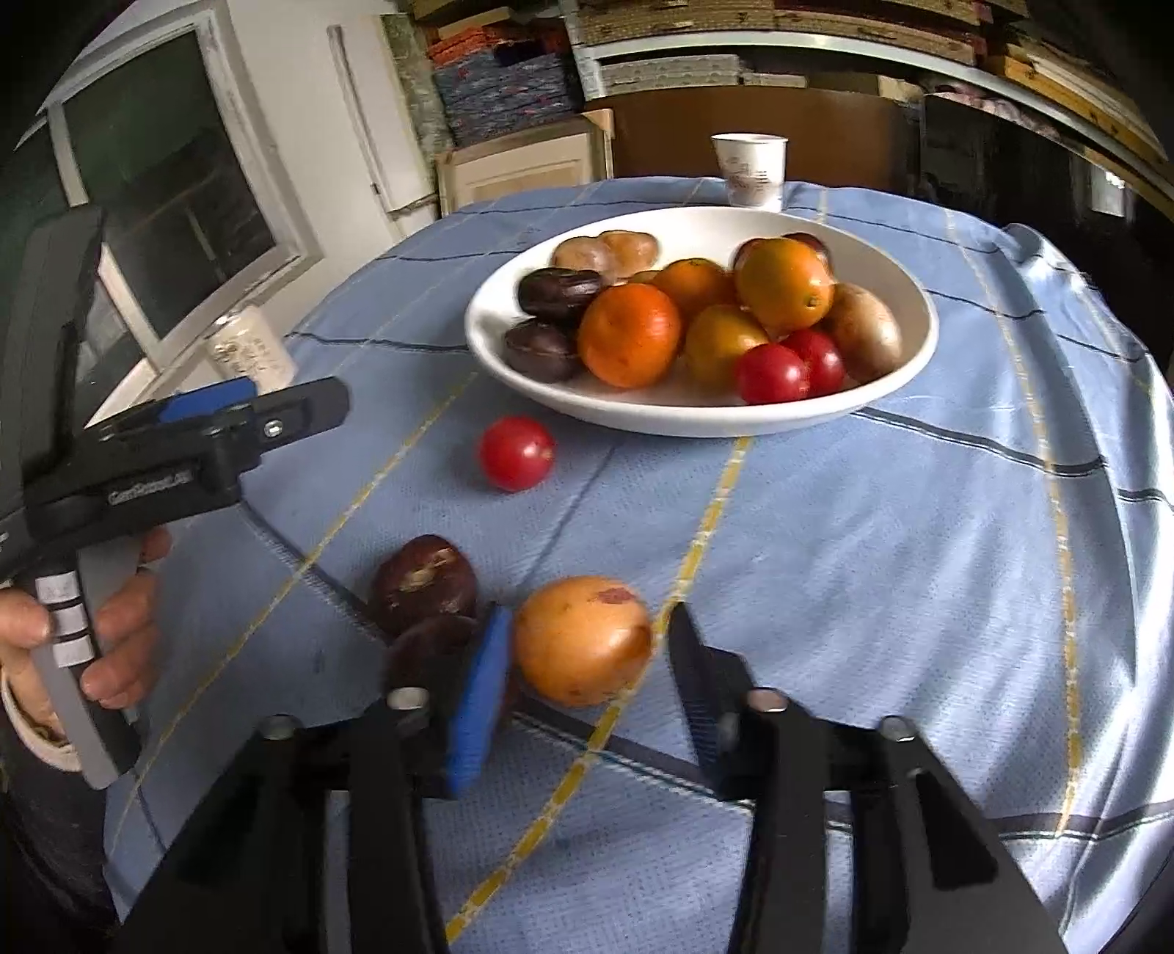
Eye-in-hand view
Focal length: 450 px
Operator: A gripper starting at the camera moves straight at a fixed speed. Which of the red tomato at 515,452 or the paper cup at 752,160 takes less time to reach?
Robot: the red tomato
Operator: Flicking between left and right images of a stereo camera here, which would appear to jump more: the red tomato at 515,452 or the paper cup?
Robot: the red tomato
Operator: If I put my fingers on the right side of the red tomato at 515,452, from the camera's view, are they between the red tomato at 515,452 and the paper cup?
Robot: yes
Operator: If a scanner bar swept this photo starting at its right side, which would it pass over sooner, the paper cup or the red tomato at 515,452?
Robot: the paper cup
